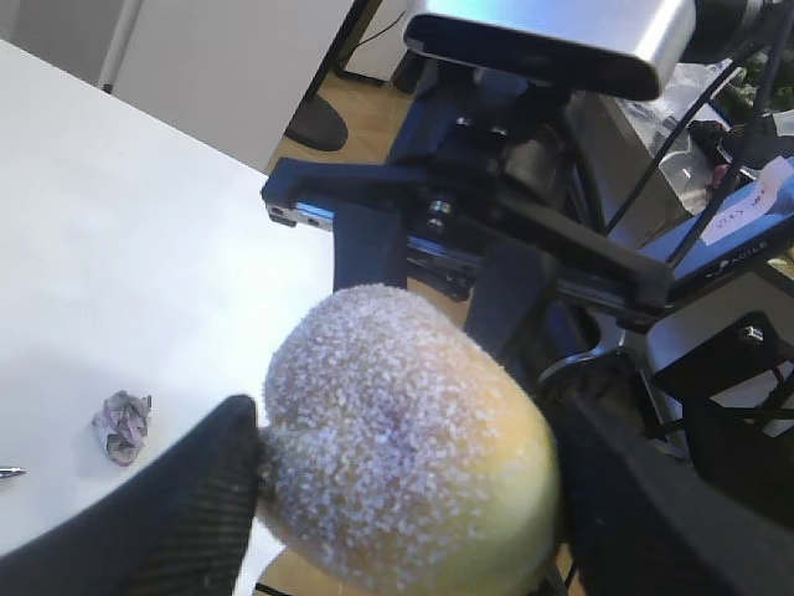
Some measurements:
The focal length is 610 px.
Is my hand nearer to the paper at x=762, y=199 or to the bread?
The bread
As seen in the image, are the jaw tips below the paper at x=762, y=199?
Yes
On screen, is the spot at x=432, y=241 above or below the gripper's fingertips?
Above
